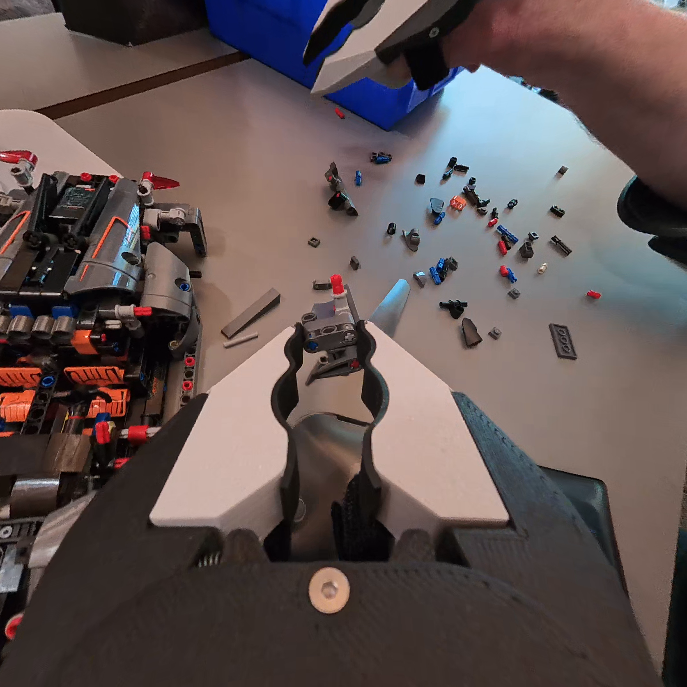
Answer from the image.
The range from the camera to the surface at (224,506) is 6.2 cm.
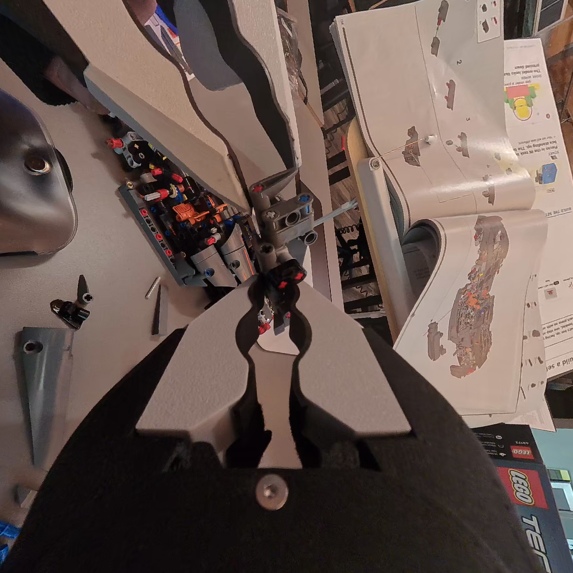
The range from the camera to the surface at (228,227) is 27.5 cm.
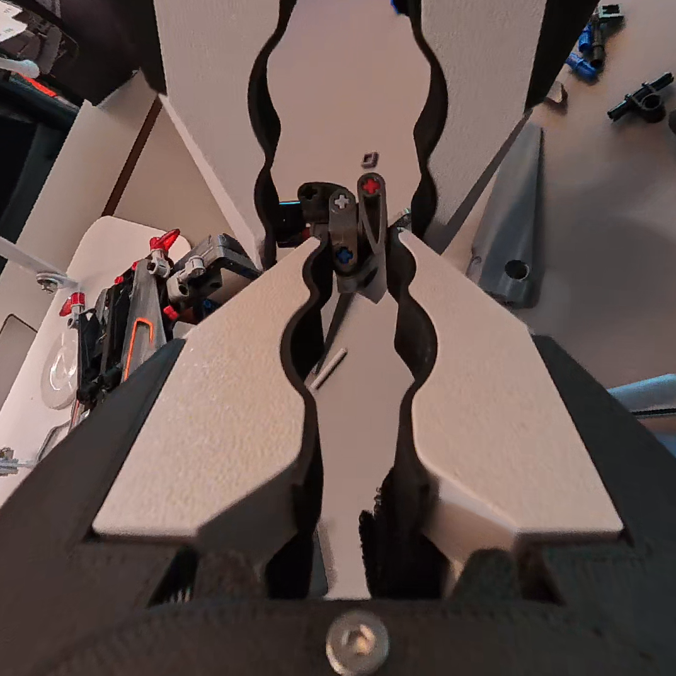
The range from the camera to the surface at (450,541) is 7.3 cm.
